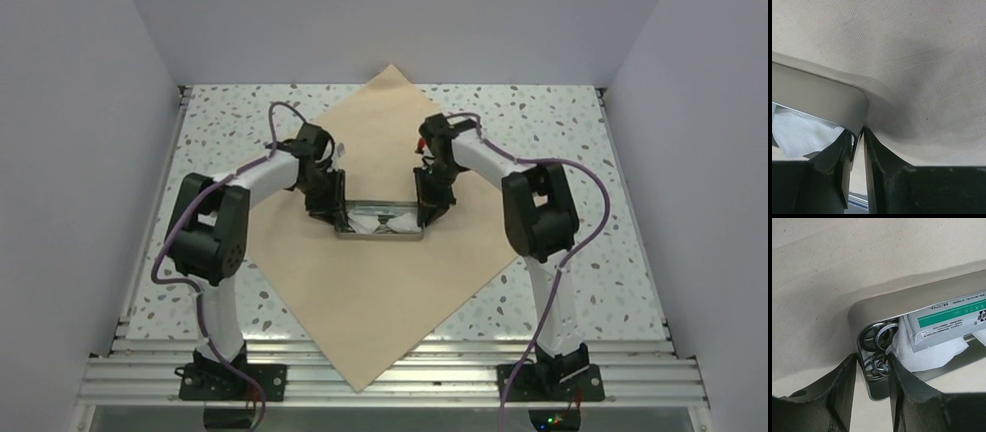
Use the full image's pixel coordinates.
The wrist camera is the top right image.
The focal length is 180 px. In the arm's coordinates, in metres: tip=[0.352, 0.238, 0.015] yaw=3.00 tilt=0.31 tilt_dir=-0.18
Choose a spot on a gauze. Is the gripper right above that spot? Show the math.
Gauze: at (797, 133)
Going straight down, the gripper lands at: (858, 127)
Gap right in the image ≈ -0.047 m
Gap up in the image ≈ 0.000 m
Image right, in the arm's axes = (cos(yaw), sin(yaw)) = (cos(3.00), sin(3.00)) = (-0.990, 0.141)
Image up, in the arm's axes = (-sin(yaw), cos(yaw)) = (-0.141, -0.990)
Move = gap right × image right + gap up × image up = -0.047 × (-0.990, 0.141) + 0.000 × (-0.141, -0.990) = (0.047, -0.007) m
Target = tip + move = (0.352, 0.238) + (0.047, -0.007) = (0.399, 0.231) m
Distance to move = √(0.047² + (-0.007)²) = 0.048 m
Lined up (within 0.02 m)? 0.048 ≥ 0.02, so no
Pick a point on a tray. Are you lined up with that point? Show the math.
Tray: at (801, 85)
Going straight down, the gripper lands at: (858, 127)
Gap right in the image ≈ -0.033 m
Gap up in the image ≈ 0.053 m
Image right, in the arm's axes = (cos(yaw), sin(yaw)) = (cos(3.00), sin(3.00)) = (-0.990, 0.141)
Image up, in the arm's axes = (-sin(yaw), cos(yaw)) = (-0.141, -0.990)
Move = gap right × image right + gap up × image up = -0.033 × (-0.990, 0.141) + 0.053 × (-0.141, -0.990) = (0.025, -0.057) m
Target = tip + move = (0.352, 0.238) + (0.025, -0.057) = (0.377, 0.181) m
Distance to move = √(0.025² + (-0.057)²) = 0.062 m
Lined up (within 0.02 m)? 0.062 ≥ 0.02, so no
